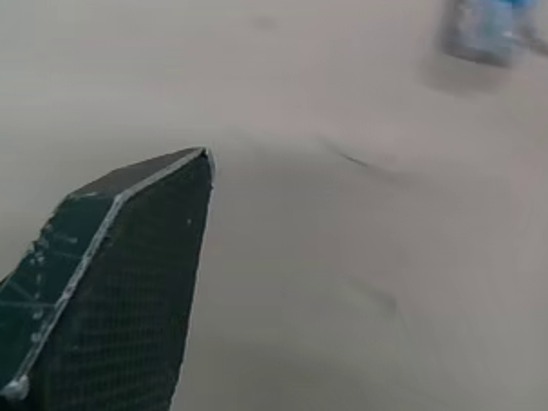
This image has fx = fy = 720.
What is the direct line distance between the surface at (386, 227) and the surface at (38, 321)?
[A] 2.2 inches [B] 1.1 inches [C] 0.6 inches
[A]
is the surface at (386, 227) behind the surface at (38, 321) depth-wise
[A] Yes [B] No
[A]
Where along the depth axis is the surface at (453, 73), counting from the camera?
[A] 1.8 inches [B] 4.4 inches [C] 7.0 inches [D] 2.8 inches
[B]
